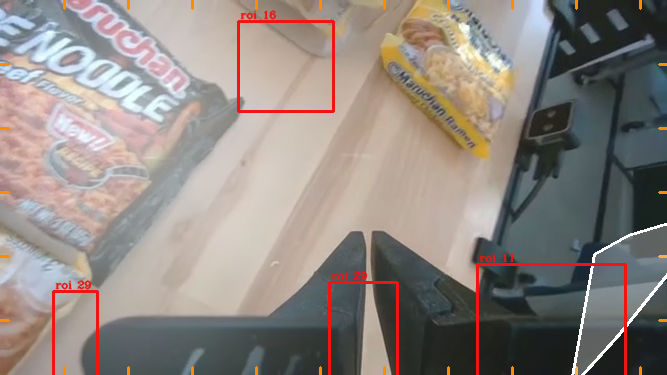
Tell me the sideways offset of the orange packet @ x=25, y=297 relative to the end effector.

left: 13.5 centimetres

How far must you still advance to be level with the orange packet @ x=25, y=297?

1.5 centimetres

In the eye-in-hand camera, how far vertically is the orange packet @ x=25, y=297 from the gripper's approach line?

down: 3.1 centimetres

